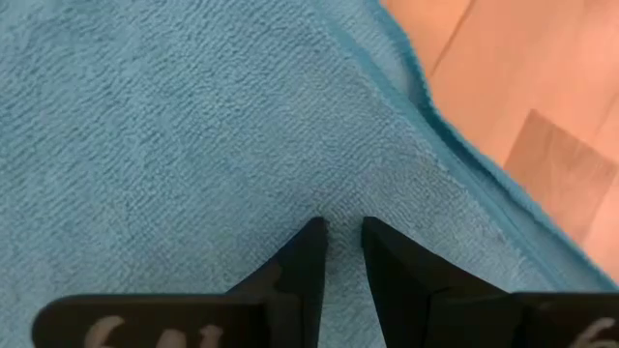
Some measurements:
the point at (x=151, y=87) / the point at (x=61, y=331) distance (cm):
8.2
viewer distance to the point at (x=334, y=50) (cm):
10.8
the point at (x=577, y=188) camera range (cm):
12.4
